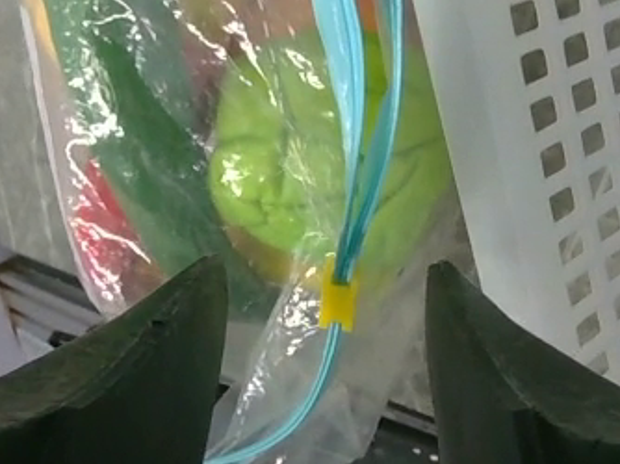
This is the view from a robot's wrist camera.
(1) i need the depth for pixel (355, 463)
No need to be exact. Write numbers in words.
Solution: Forty-three centimetres.
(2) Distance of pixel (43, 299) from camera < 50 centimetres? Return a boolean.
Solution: False
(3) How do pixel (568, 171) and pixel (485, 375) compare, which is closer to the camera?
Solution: Pixel (485, 375).
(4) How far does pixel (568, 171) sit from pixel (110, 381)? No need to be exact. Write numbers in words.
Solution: Eleven centimetres.
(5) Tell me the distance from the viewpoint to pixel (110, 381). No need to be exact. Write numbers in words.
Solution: Nine centimetres.
